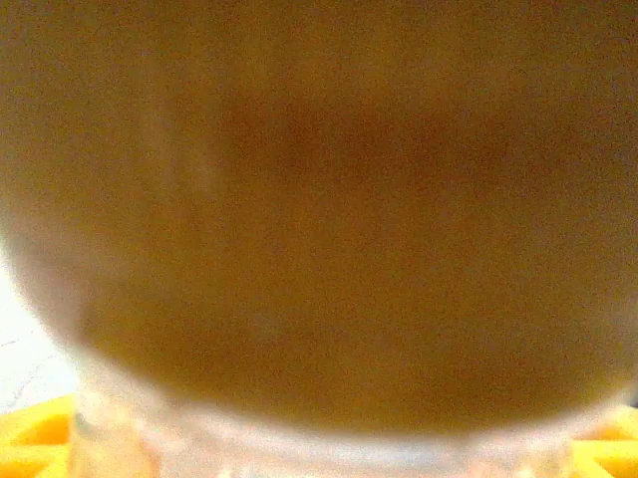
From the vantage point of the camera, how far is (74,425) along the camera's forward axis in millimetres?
70

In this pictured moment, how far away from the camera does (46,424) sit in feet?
0.219

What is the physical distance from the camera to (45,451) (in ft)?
0.188

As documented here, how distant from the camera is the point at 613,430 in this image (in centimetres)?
6.4

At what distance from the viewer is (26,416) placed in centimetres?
6.7

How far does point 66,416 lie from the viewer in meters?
0.069

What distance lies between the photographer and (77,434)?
0.228 ft

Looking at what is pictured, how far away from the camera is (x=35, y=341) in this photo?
0.736ft
